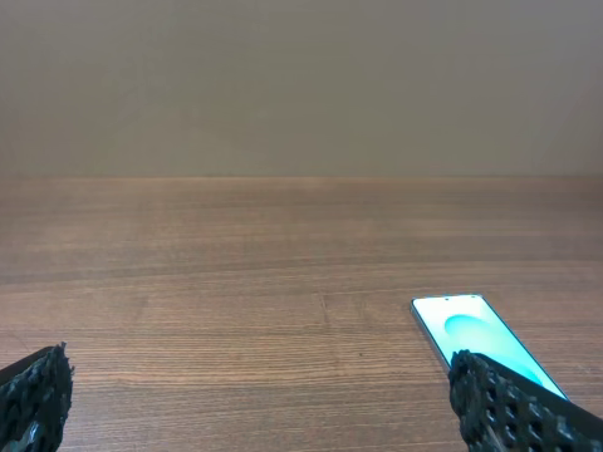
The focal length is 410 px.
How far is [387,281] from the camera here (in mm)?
417

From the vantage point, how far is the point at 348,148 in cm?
62.3

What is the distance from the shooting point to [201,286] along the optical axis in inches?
15.35

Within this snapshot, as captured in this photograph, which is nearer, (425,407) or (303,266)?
(425,407)

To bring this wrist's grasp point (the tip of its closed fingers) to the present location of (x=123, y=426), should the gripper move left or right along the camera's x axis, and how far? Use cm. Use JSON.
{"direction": "left", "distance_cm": 11.0}

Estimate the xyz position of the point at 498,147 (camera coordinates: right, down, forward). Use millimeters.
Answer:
(303, -121, 653)

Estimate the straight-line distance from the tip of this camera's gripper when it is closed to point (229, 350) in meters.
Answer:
0.24

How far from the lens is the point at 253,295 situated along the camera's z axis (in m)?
0.38

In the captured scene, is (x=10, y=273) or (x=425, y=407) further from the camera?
(x=10, y=273)

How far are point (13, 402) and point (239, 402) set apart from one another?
0.760ft

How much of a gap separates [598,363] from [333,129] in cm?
41.2

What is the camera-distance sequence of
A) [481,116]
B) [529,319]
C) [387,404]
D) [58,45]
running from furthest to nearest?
1. [481,116]
2. [58,45]
3. [529,319]
4. [387,404]

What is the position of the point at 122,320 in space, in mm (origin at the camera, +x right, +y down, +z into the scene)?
(-157, 83, 344)

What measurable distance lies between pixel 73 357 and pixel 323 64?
1.506ft

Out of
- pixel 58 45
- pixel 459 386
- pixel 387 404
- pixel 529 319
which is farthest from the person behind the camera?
pixel 58 45

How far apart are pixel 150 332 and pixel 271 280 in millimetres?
127

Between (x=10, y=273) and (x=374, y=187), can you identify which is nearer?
(x=10, y=273)

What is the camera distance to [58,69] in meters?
0.51

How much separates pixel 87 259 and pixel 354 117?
0.40 m

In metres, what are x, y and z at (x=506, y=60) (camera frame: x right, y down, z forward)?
(0.284, -0.229, 0.585)

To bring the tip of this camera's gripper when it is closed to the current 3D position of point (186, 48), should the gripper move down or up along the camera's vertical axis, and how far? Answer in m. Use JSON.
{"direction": "up", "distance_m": 0.267}

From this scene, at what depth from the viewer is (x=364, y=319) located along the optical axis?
0.37 m

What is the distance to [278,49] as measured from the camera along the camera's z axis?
0.54 meters

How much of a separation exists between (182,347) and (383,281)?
205 mm

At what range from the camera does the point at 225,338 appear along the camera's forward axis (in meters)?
0.34

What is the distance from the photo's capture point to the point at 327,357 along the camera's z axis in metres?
0.33

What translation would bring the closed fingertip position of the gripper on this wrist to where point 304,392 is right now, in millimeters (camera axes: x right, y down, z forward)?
(10, 86, 200)
